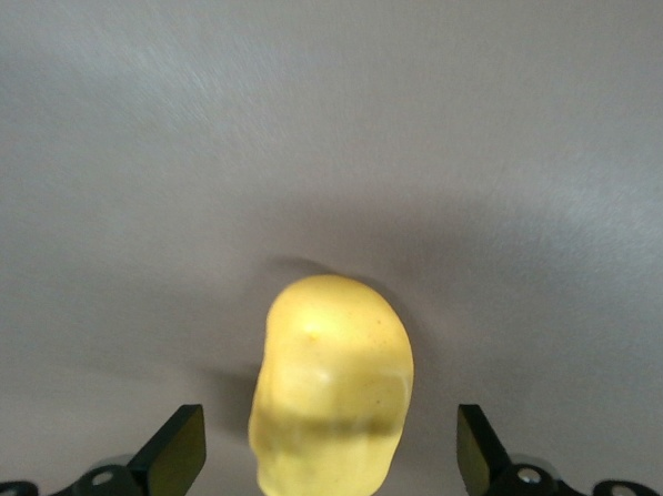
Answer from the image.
Find the potato and give the pixel.
=> (x=330, y=395)
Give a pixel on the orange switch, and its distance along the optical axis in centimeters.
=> not found
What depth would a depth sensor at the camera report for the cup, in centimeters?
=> can't see any cup
